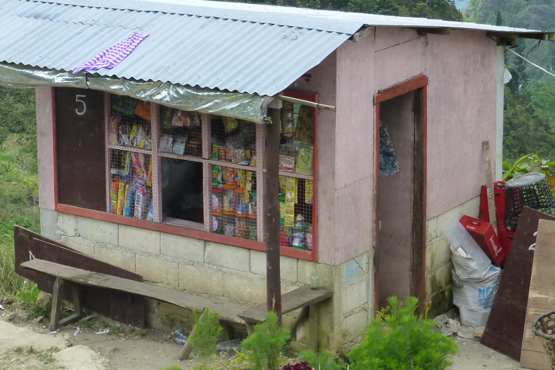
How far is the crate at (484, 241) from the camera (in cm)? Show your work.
Edges: (462, 215), (501, 264)
Real size ≈ 48.4 cm
Size in the image = √((501 − 462)² + (264 − 215)²) = 63 px
Focal length ≈ 1880 px
Distance = focal length × real size / size in the image = 1880 × 48.4 / 63 = 1444.3 cm
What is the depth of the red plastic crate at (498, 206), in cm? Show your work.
Edges: (496, 181), (499, 236)
Real size ≈ 43.2 cm
Size in the image = √((499 − 496)² + (236 − 181)²) = 55 px
Distance = focal length × real size / size in the image = 1880 × 43.2 / 55 = 1476.7 cm
